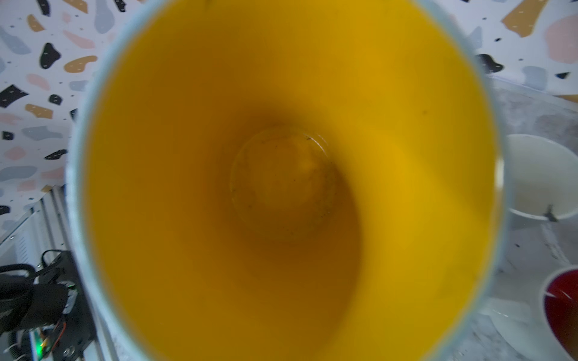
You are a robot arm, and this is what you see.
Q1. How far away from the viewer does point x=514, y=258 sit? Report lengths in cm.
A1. roughly 24.3 cm

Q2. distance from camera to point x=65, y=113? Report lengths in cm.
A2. roughly 48.6 cm

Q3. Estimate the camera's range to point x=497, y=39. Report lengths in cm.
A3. roughly 32.4 cm

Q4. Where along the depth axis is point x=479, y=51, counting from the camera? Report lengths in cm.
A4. roughly 34.9 cm

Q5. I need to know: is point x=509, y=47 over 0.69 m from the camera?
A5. no

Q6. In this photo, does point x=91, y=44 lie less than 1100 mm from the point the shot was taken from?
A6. yes

